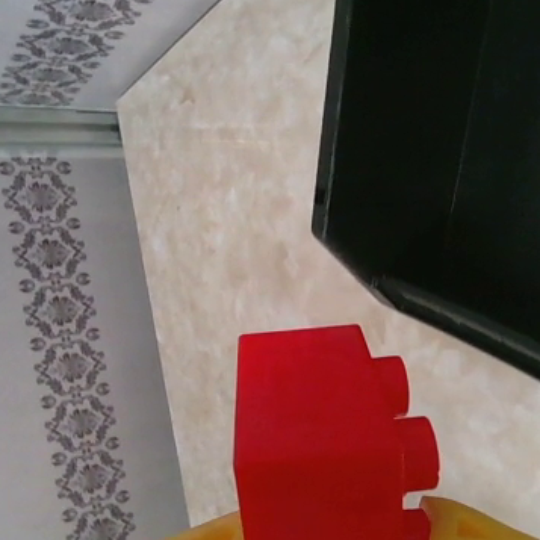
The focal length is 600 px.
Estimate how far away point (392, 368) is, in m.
0.09
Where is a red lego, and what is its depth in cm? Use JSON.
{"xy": [330, 454], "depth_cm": 6.7}
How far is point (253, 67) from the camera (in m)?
0.40
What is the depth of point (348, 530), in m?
0.07
